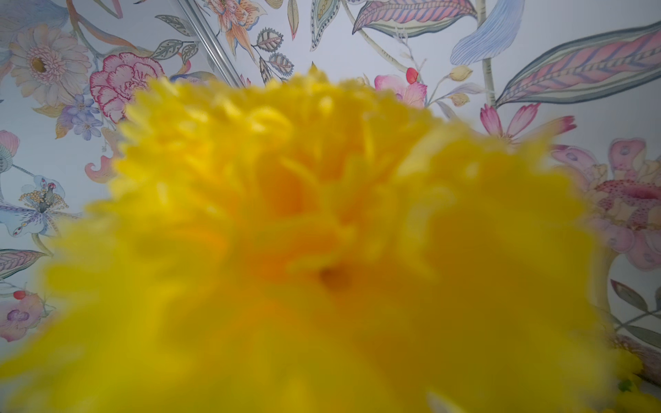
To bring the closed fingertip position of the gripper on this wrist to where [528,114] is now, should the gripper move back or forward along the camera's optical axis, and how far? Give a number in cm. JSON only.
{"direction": "forward", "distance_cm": 14.9}

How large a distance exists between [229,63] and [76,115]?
0.372 m

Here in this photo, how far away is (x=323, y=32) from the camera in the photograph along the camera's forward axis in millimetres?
373

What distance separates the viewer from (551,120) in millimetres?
234

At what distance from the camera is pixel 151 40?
1.903ft

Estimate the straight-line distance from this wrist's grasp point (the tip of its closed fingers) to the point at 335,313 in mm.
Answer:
60

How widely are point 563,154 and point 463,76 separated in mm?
129

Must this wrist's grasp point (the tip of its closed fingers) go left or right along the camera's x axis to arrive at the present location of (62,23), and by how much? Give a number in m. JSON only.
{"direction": "left", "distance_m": 0.559}

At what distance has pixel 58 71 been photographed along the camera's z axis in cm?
49.5

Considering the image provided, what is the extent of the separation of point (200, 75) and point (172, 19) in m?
0.132

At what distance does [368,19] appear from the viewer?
0.308 m

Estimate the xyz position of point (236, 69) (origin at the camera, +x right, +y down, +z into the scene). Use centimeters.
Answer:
(-24.5, -34.2, 65.7)

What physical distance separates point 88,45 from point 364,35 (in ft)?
2.051

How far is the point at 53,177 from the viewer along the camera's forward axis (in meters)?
0.511

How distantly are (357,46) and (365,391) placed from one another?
1.280 ft

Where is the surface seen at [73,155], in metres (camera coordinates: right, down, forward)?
(-0.567, -0.089, 0.524)

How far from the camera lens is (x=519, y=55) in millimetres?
222

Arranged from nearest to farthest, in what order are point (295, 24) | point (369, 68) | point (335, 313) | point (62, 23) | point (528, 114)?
1. point (335, 313)
2. point (528, 114)
3. point (369, 68)
4. point (295, 24)
5. point (62, 23)

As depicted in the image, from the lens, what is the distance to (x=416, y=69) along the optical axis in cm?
30.0

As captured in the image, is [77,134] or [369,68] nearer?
[369,68]

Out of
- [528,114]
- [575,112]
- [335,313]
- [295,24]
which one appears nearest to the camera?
[335,313]

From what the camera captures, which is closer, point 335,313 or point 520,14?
point 335,313

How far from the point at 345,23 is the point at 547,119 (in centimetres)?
27.5

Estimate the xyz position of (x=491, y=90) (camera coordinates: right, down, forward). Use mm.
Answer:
(186, -111, 255)

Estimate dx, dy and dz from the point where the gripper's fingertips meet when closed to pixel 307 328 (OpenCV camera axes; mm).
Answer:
(-3, -29, -53)

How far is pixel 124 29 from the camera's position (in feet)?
1.803
